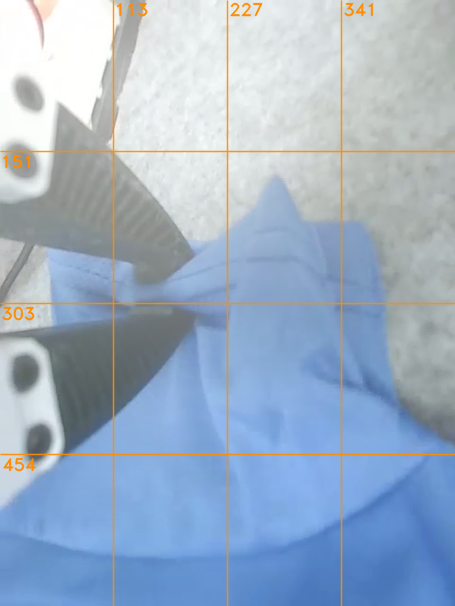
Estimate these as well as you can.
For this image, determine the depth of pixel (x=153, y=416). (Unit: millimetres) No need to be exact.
125 mm.
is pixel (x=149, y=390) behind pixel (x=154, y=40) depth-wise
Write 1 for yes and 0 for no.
0
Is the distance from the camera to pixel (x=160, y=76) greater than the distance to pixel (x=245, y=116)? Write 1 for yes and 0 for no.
1
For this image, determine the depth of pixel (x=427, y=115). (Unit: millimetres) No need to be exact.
78 mm.
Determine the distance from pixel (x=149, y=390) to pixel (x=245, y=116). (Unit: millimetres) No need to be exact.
81 mm.
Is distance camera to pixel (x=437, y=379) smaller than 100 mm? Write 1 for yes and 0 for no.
1
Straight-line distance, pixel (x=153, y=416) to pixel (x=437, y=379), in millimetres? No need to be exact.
83 mm.
